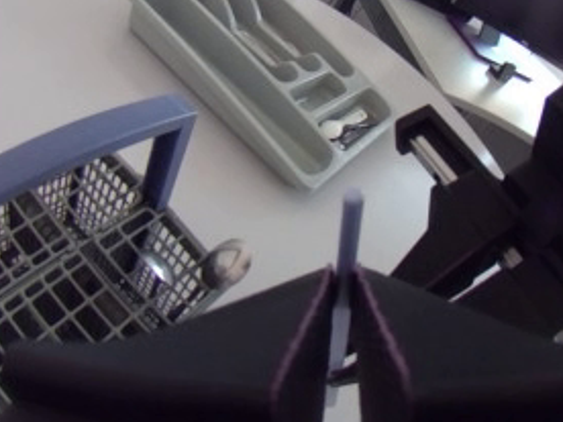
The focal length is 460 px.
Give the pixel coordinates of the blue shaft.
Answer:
(349, 247)

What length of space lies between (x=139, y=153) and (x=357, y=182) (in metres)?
0.29

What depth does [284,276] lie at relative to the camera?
460 mm

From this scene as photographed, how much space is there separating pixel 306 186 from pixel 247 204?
0.07m

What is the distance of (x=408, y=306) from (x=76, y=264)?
22.0 cm

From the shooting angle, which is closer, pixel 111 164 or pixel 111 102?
pixel 111 164

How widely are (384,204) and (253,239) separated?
0.21 metres

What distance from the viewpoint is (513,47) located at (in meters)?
1.53

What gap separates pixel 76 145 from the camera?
0.17m

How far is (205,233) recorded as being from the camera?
446mm

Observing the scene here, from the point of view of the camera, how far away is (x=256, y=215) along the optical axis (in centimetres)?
49.0

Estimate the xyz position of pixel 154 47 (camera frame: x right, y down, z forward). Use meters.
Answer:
(-0.170, -0.206, 0.559)

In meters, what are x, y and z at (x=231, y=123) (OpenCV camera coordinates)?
(-0.060, -0.103, 0.540)

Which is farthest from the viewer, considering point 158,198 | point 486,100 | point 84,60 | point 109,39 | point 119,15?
point 486,100

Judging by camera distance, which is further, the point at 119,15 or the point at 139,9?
the point at 119,15

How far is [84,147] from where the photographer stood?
170 mm

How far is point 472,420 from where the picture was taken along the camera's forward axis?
3.8 centimetres

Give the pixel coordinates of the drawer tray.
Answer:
(245, 41)

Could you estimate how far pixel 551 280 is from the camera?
0.475 ft
